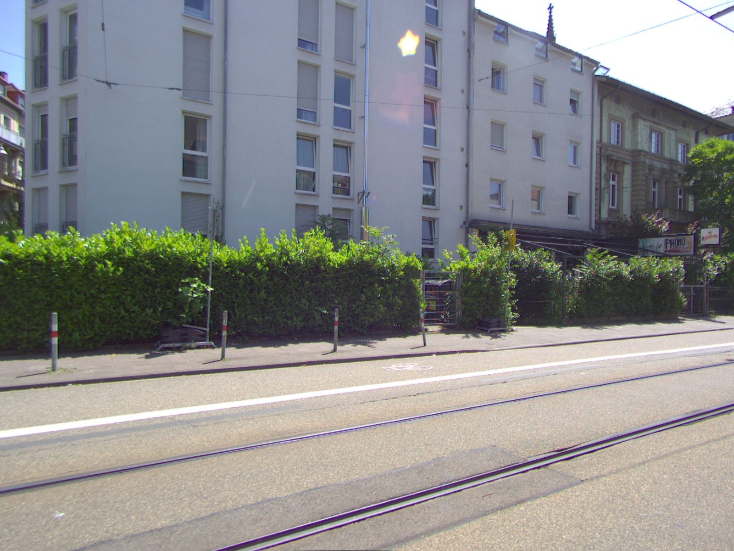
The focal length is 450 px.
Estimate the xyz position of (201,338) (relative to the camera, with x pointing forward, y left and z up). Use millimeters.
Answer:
(9634, 3599, -1318)

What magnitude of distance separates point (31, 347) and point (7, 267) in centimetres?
150

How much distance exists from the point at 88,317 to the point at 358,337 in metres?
5.96

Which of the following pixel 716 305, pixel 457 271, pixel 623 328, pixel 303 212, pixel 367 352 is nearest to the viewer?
pixel 367 352

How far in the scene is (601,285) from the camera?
18098 millimetres

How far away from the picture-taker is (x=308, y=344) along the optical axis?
10.1 m

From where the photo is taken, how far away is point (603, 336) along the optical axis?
1396 cm

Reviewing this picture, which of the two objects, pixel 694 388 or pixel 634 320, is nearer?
pixel 694 388

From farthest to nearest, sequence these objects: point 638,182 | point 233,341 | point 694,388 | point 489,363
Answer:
1. point 638,182
2. point 233,341
3. point 489,363
4. point 694,388

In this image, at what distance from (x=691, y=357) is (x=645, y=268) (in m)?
11.3

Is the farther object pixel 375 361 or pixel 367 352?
pixel 367 352

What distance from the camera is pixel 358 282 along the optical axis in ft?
40.1

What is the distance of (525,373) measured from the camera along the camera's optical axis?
7.36 metres

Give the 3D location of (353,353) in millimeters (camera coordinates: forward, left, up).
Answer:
(9283, 298, -1550)

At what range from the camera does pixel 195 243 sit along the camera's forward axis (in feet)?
32.8

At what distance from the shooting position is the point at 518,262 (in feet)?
60.1

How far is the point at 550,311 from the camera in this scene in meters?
17.3

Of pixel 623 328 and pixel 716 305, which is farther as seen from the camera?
pixel 716 305

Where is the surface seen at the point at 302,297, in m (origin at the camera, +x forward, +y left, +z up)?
(11.24, 1.63, -0.53)

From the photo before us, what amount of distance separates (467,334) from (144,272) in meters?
8.54

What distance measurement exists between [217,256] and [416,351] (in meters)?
4.92

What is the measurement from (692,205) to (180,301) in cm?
3223

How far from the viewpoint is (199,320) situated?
9.87 metres
